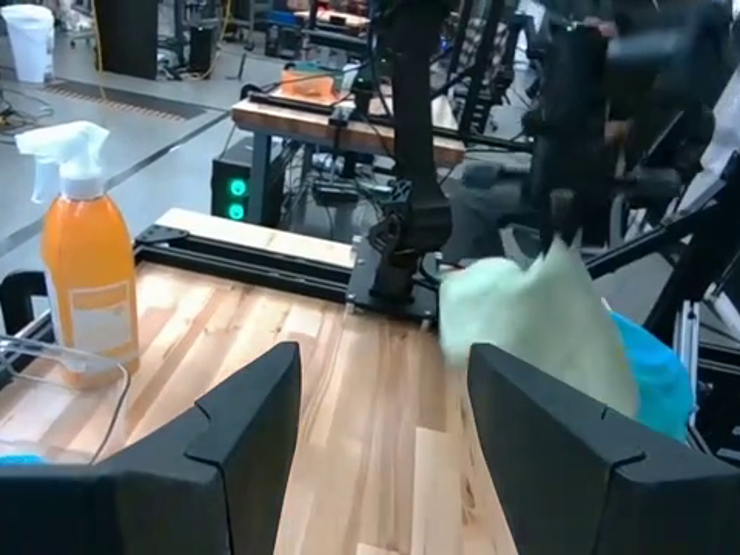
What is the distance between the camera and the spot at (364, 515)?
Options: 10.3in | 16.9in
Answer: 16.9in
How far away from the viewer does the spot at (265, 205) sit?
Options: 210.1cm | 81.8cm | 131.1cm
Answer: 210.1cm
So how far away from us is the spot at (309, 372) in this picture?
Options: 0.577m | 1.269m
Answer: 0.577m
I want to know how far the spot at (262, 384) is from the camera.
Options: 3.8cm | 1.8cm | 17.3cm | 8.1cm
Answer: 8.1cm
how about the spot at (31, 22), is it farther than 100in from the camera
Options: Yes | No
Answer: Yes
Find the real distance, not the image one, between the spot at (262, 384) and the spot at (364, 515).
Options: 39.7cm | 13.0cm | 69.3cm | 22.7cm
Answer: 39.7cm
